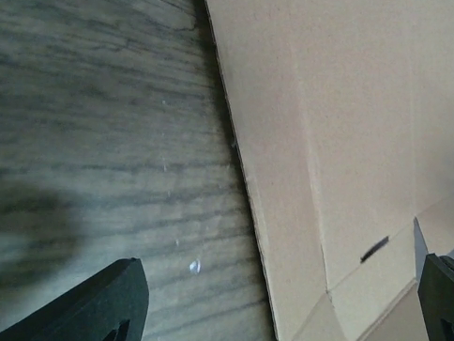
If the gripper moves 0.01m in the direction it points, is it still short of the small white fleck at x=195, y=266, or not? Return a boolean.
True
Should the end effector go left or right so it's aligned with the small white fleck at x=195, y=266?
My answer: left.
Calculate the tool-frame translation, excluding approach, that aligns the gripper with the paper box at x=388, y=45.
Shift 0.06m right and 0.03m up.
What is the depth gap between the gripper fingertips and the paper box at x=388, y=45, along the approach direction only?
0.15m more.
